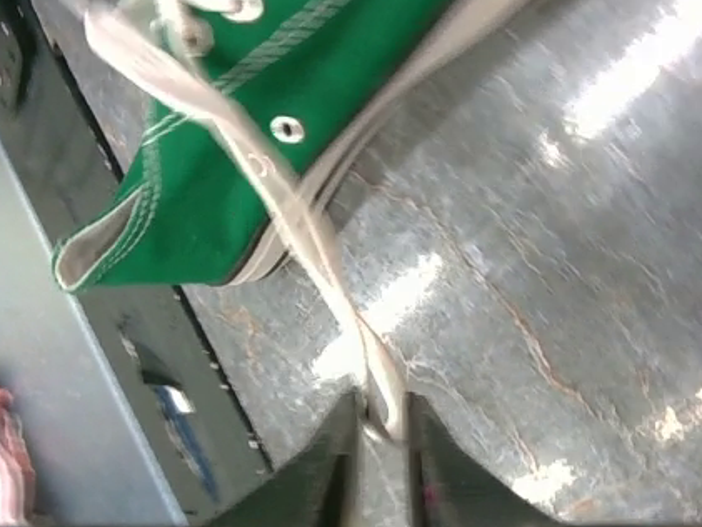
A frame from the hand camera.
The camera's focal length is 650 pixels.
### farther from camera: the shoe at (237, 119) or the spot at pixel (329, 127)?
spot at pixel (329, 127)

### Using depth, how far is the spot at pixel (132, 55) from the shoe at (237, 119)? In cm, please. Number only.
3.1

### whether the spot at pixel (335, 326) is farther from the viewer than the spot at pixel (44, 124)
Nope.

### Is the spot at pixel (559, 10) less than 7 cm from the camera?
Nope.

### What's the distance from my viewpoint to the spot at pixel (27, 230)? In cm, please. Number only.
47.6

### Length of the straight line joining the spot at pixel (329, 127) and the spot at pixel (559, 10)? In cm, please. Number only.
6.7

